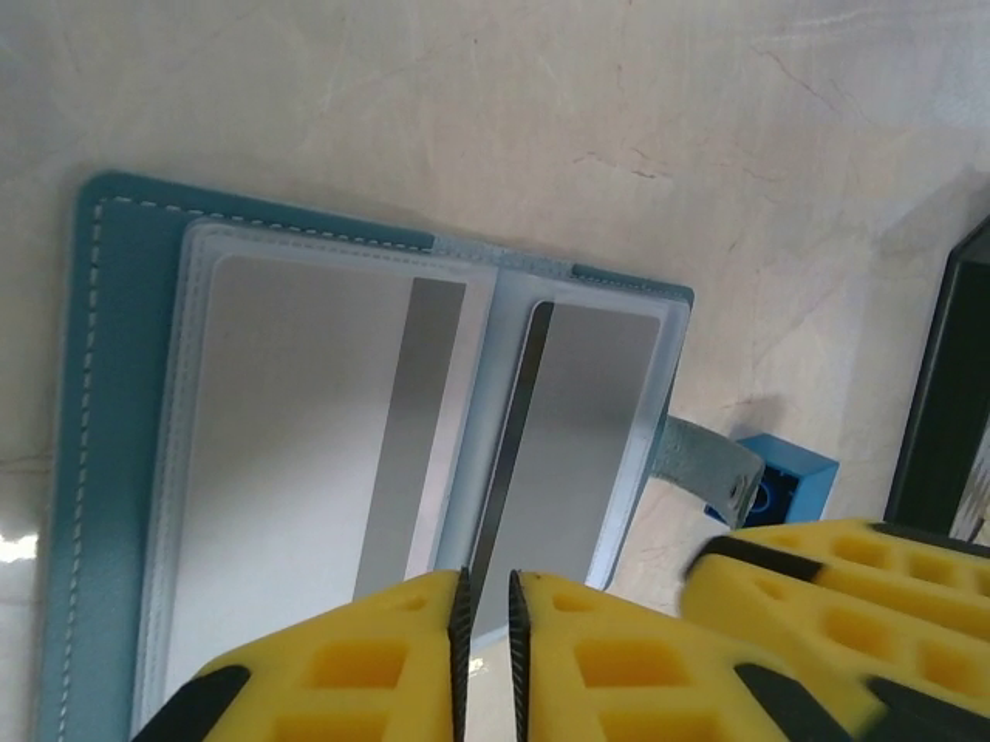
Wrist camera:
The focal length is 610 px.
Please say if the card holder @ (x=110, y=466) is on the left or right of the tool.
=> left
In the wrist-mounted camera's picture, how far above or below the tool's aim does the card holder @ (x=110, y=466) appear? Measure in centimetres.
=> up by 2.0
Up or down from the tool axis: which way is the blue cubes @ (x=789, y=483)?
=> down
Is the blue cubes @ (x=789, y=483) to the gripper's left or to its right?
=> right
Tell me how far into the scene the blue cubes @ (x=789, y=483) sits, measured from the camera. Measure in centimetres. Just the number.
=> 22.4
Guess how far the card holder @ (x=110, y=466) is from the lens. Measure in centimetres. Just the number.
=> 9.1
